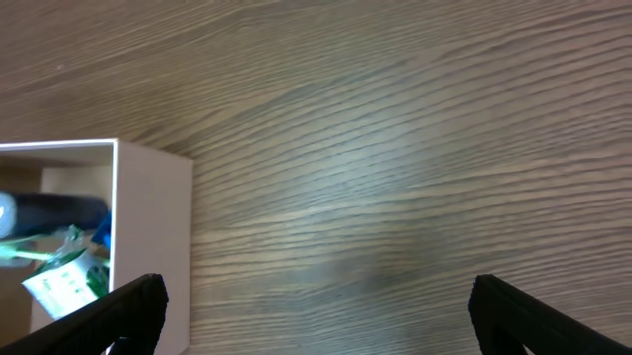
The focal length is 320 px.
For the green packet, what's the left/right correction for the gripper? Give it in centimetres. A rough figure will do. Digits only. Count right as positive.
-22
Can you tell how far the green packet is from the camera? Give it in centimetres. A rough figure will do. Digits only.
28
